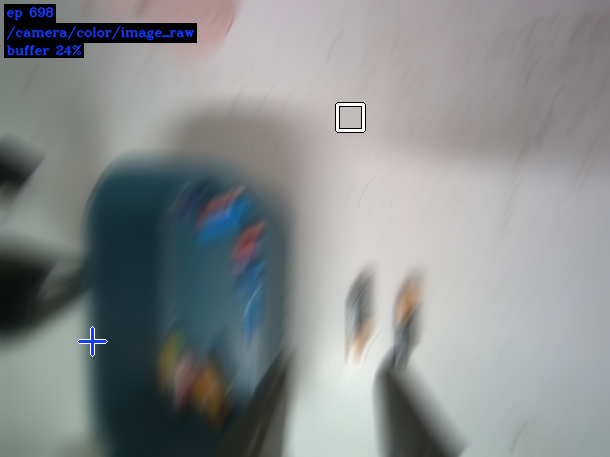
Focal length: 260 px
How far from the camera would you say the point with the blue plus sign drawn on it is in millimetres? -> Close to 236 millimeters.
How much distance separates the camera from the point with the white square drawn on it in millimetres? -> Looks like 205 millimeters.
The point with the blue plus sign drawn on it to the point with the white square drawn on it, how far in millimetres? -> Straight line: 280 millimeters.
